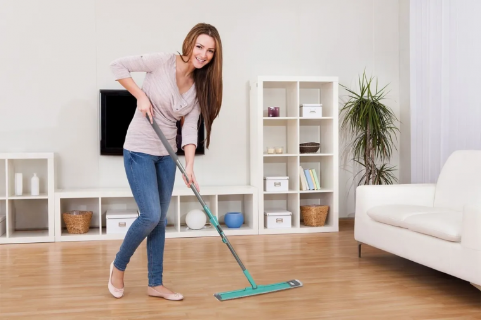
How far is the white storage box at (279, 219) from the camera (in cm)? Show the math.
Edges: (264, 218), (291, 218)
Physical size ~ 24.5 cm
Apparent size = 291 - 264 = 27 px
Focal length ~ 500 px
Distance from the camera = focal length * physical size / apparent size = 500 * 24.5 / 27 = 453.7 cm
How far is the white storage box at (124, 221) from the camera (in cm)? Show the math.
Edges: (105, 215), (138, 215)
Physical size ~ 28.2 cm
Apparent size = 138 - 105 = 33 px
Distance from the camera = focal length * physical size / apparent size = 500 * 28.2 / 33 = 427.3 cm
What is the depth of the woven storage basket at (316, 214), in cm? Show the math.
Edges: (300, 208), (328, 208)
Physical size ~ 26.4 cm
Apparent size = 328 - 300 = 28 px
Distance from the camera = focal length * physical size / apparent size = 500 * 26.4 / 28 = 471.4 cm
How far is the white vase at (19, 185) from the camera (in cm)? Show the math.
Edges: (18, 172), (18, 195)
Physical size ~ 19.1 cm
Apparent size = 195 - 172 = 23 px
Distance from the camera = focal length * physical size / apparent size = 500 * 19.1 / 23 = 415.2 cm
